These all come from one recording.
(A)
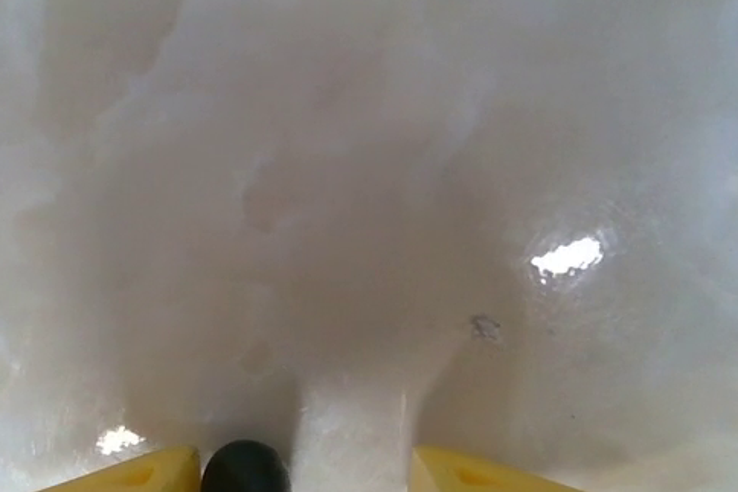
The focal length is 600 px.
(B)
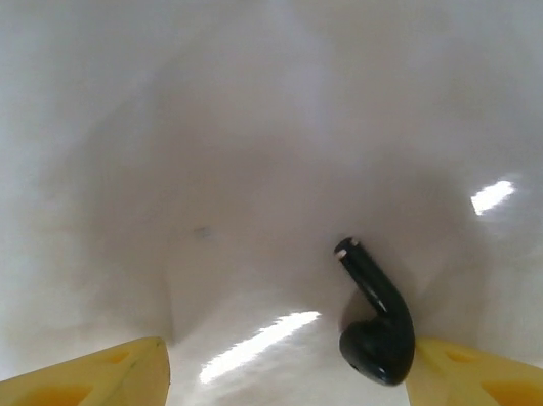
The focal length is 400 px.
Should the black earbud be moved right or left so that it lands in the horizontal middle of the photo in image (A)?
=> right
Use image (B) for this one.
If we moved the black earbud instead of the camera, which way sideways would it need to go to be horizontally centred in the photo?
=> left
